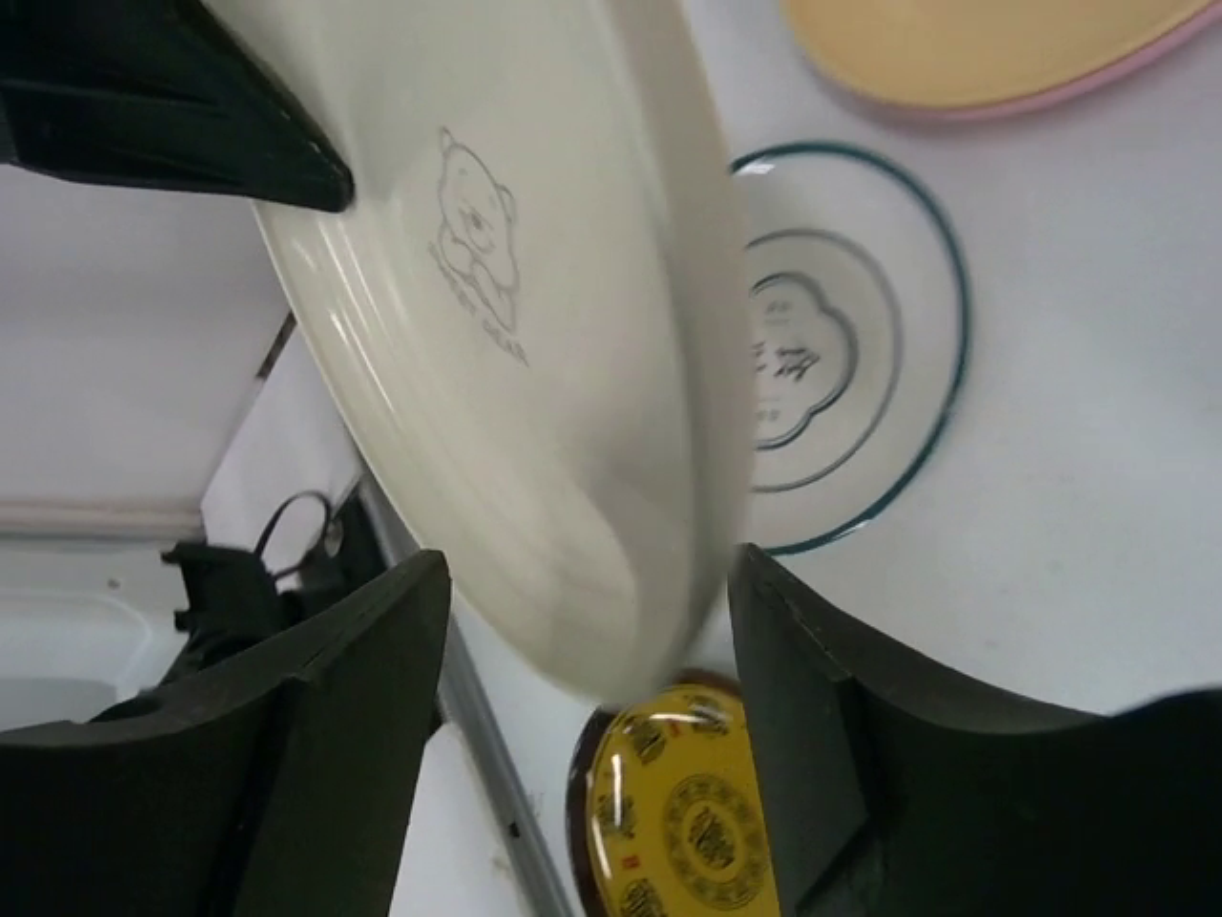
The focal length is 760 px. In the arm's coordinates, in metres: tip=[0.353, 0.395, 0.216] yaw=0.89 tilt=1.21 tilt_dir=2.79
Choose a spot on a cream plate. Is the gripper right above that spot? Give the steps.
Cream plate: at (554, 488)
Spot straight below the gripper: (633, 565)
Offset right in the image ≈ -0.027 m
Offset up in the image ≈ 0.021 m
Image right, in the arm's axes = (cos(yaw), sin(yaw)) = (cos(0.89), sin(0.89)) = (0.629, 0.777)
Image up, in the arm's axes = (-sin(yaw), cos(yaw)) = (-0.777, 0.629)
Move = offset right * image right + offset up * image up = -0.027 * (0.629, 0.777) + 0.021 * (-0.777, 0.629) = (-0.033, -0.008) m
New position = tip + move = (0.353, 0.395) + (-0.033, -0.008) = (0.320, 0.387) m
Length of the move = sqrt((-0.033)^2 + (-0.008)^2) = 0.034 m
Lined up (within 0.02 m)? 0.034 >= 0.02, so no
